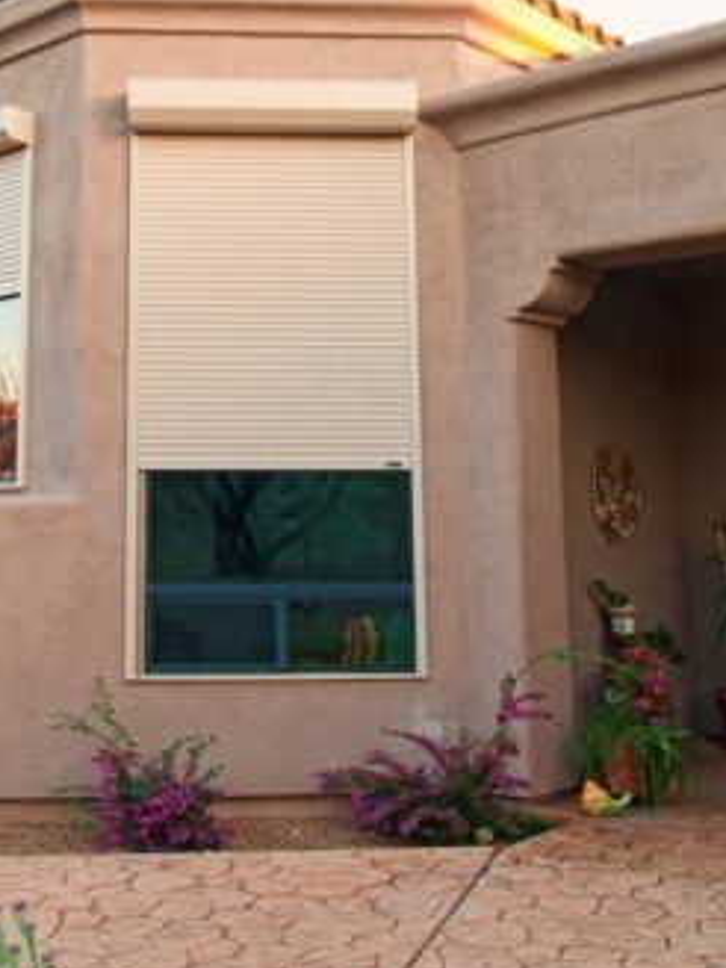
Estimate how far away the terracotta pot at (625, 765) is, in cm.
718.8
